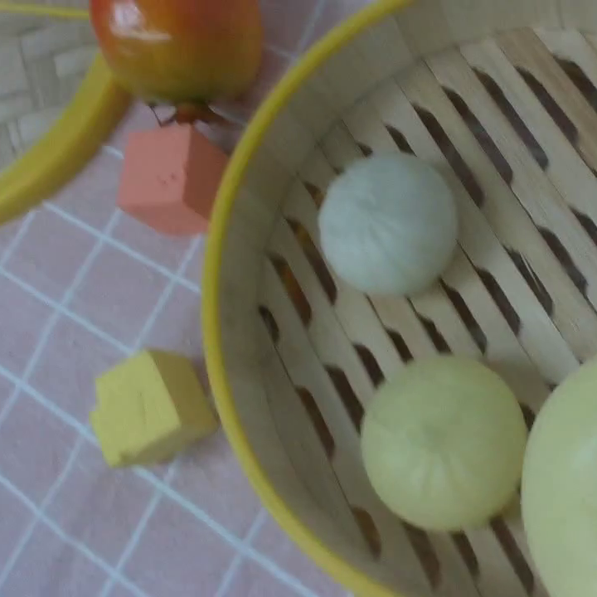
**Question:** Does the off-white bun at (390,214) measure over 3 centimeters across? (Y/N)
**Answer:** Y.

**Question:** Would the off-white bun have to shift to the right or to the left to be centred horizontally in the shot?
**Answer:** left

